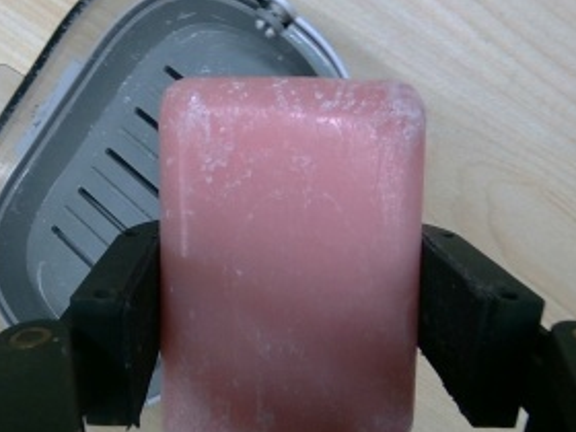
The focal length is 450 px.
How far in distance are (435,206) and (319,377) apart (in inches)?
4.64

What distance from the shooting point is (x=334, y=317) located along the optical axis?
0.079 metres

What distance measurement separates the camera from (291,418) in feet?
0.263

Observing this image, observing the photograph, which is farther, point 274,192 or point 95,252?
point 95,252

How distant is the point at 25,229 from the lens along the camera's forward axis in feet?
0.480

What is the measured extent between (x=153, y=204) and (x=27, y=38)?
0.085 m

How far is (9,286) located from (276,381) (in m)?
0.111

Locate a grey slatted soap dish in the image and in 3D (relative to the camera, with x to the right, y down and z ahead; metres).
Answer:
(66, 198), at (-0.076, -0.006, 0.147)

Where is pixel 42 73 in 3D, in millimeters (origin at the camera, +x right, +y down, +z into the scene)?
(-93, -54, 162)

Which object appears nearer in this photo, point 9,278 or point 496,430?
point 9,278

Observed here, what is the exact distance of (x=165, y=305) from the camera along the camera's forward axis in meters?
0.080

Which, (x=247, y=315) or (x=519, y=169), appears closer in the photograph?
(x=247, y=315)

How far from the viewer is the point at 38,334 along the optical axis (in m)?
0.064

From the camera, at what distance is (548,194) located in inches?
7.23

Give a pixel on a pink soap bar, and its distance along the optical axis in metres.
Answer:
(289,260), 0.078 metres

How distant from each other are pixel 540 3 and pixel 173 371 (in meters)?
0.181

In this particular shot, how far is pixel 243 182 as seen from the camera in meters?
0.076

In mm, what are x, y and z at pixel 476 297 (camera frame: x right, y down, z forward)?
(29, 13, 73)

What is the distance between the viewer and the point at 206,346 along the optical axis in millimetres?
78
